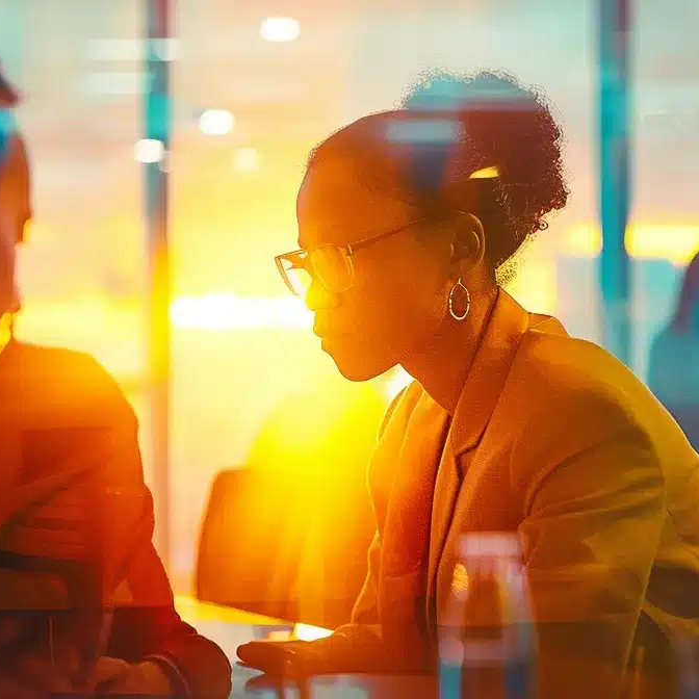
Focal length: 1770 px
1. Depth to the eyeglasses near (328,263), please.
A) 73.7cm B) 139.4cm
B
